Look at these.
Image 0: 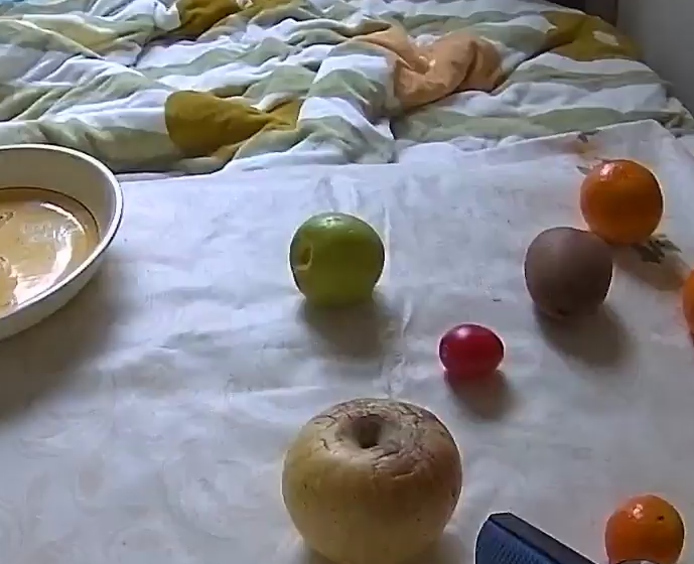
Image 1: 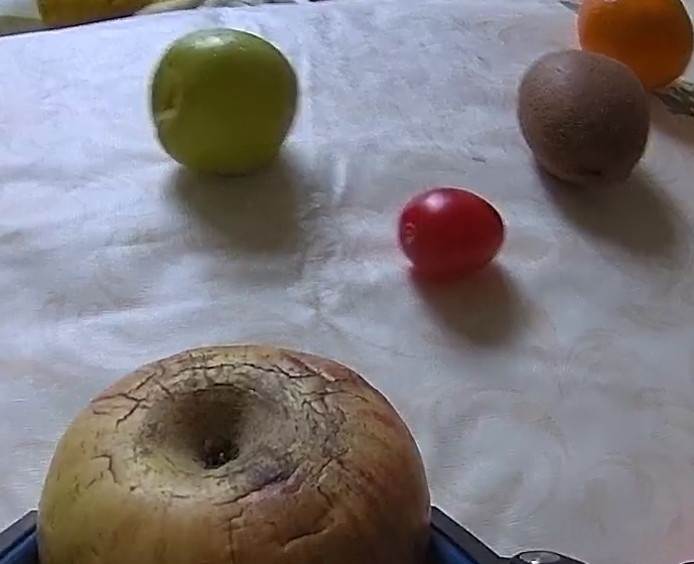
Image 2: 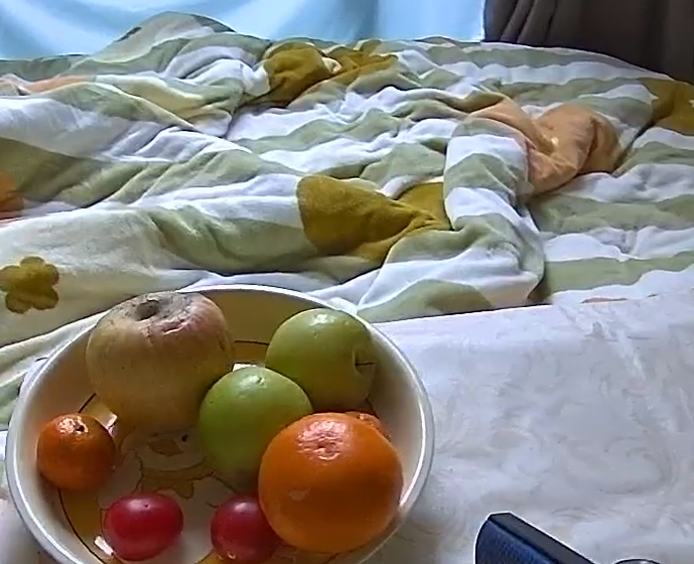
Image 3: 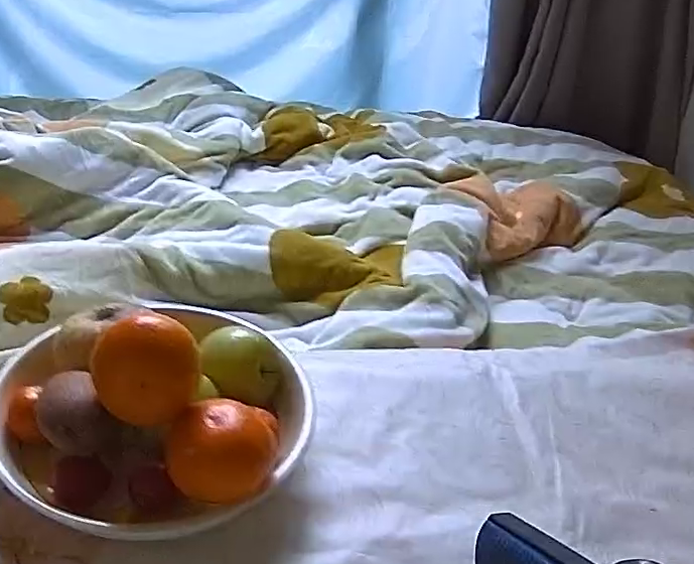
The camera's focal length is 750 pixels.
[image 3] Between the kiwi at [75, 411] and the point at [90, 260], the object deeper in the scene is the point at [90, 260].
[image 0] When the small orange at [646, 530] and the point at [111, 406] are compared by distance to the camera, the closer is the small orange at [646, 530].
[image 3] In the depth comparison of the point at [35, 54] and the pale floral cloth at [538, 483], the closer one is the pale floral cloth at [538, 483].
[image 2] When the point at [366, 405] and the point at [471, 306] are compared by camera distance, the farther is the point at [471, 306].
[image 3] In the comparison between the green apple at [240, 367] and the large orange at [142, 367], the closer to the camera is the large orange.
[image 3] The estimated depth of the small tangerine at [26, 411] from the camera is 15.8 inches.
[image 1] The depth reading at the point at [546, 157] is 10.4 inches.
